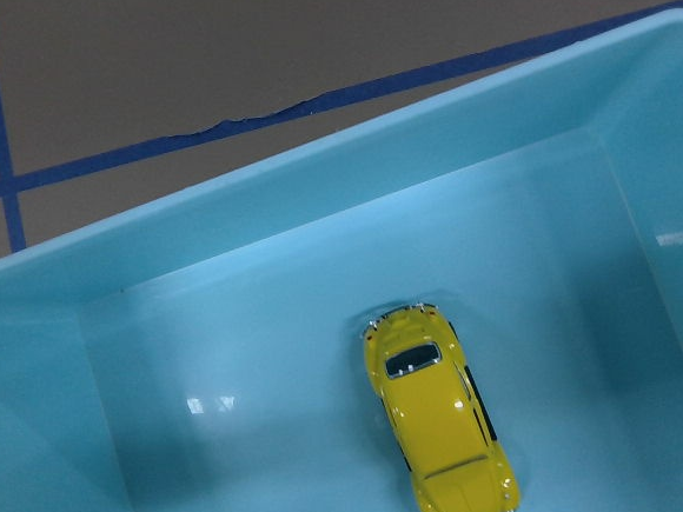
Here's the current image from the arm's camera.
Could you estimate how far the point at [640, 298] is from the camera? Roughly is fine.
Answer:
27cm
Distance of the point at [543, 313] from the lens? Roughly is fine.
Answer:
28cm
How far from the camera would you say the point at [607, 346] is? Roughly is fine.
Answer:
27cm
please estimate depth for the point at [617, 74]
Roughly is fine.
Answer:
22cm
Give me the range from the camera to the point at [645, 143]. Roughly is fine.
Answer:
24cm
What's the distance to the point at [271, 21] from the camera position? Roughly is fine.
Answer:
30cm
